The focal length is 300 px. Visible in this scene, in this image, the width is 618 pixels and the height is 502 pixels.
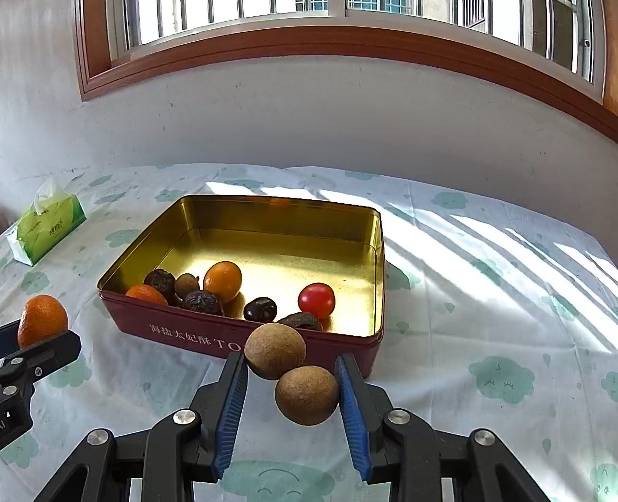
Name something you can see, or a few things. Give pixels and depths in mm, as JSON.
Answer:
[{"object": "cherry tomato", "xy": [317, 299], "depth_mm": 235}]

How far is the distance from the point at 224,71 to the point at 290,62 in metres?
0.155

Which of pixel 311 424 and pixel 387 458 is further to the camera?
pixel 311 424

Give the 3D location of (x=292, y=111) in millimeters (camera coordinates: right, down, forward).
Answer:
(-31, -306, 594)

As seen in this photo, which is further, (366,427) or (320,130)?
(320,130)

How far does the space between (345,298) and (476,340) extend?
0.423 feet

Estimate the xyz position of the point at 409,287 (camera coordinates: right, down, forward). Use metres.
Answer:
(0.101, 0.034, 0.283)

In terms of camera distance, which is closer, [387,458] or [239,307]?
[387,458]

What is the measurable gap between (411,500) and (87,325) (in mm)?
307

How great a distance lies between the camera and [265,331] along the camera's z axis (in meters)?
0.114

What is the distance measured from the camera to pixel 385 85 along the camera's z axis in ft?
1.700

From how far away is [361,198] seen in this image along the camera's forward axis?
437mm

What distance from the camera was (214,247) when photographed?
33.1 centimetres

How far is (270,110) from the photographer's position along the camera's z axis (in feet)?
1.979

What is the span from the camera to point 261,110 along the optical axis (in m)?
0.608

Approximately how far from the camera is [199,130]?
26.13 inches

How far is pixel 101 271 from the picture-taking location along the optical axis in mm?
297

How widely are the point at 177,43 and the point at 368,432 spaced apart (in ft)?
2.854
